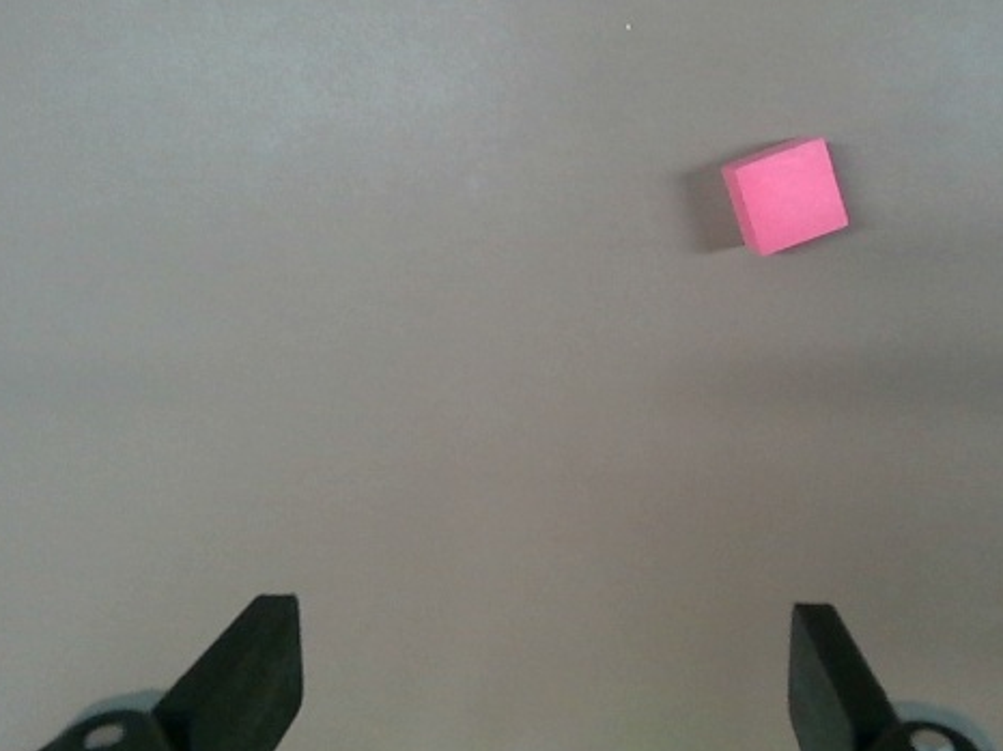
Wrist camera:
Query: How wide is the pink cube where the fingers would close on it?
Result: About 65 mm, judging by the image.
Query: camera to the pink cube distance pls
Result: Its depth is about 536 mm.
